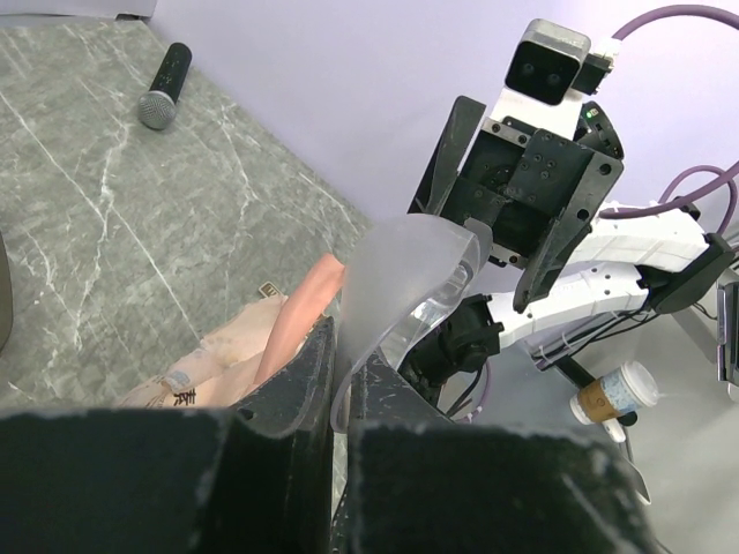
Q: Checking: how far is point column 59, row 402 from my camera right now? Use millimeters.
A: Looks like 383 millimeters.
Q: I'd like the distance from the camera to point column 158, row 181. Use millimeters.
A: It's about 601 millimeters away.
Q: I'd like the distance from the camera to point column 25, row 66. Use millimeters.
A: Roughly 581 millimeters.
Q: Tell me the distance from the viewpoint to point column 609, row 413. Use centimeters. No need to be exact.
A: 86 centimeters or so.
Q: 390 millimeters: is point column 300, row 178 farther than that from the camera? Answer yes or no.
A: Yes
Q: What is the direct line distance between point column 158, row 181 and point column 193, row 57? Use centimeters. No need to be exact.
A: 39 centimeters
